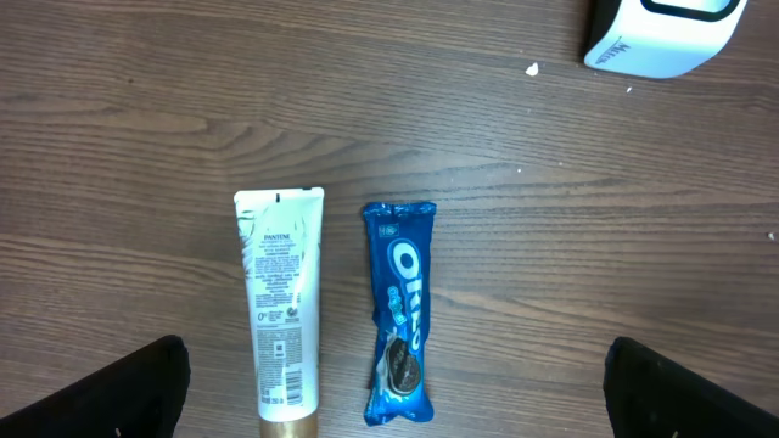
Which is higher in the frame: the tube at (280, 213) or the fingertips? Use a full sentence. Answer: In the frame, the tube at (280, 213) appears higher than the fingertips.
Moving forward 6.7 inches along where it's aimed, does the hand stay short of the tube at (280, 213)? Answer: Yep
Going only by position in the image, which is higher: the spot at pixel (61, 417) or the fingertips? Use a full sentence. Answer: The fingertips are higher in the image.
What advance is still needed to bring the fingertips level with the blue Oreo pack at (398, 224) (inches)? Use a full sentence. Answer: Counting only the direction the gripper points, the blue Oreo pack is ahead of the jaw tips by 8.8 inches.
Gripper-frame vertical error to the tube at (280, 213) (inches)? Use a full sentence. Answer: In the tool frame, the vertical correction needed to align with the tube at (280, 213) is 2.8 inches down.
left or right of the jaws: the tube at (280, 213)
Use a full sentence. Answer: Relative to the gripper, the tube at (280, 213) is on the left.
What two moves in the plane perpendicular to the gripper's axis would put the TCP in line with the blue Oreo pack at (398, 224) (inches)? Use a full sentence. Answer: Aligning the claw with the blue Oreo pack at (398, 224) in gripper coordinates takes 0.2 inches to the right and 3.0 inches down.
